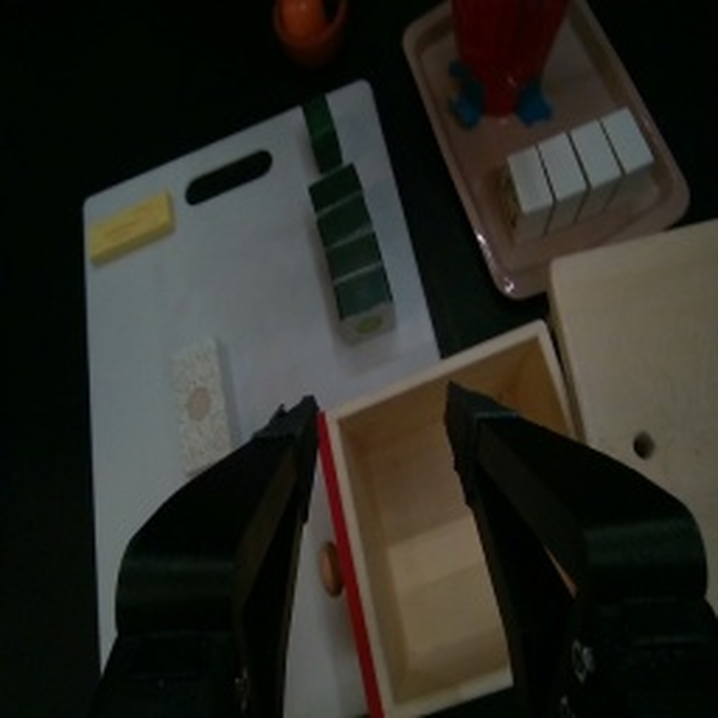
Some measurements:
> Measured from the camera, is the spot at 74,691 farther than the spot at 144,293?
No.
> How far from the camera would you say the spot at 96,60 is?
That's 47.7 centimetres.
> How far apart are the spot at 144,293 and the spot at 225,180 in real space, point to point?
Straight line: 10.4 centimetres.
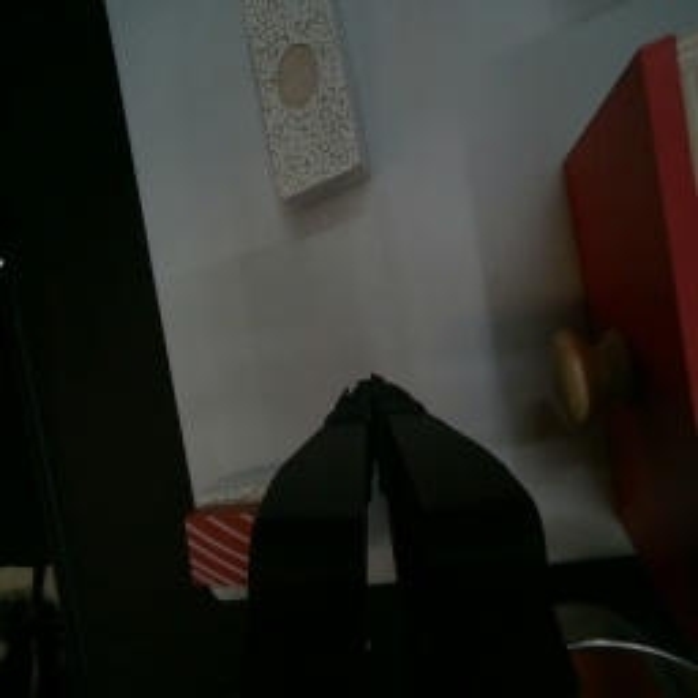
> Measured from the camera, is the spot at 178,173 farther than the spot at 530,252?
Yes.
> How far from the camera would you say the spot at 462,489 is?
That's 8.1 centimetres.
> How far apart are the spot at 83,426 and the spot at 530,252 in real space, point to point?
Straight line: 25.1 centimetres.
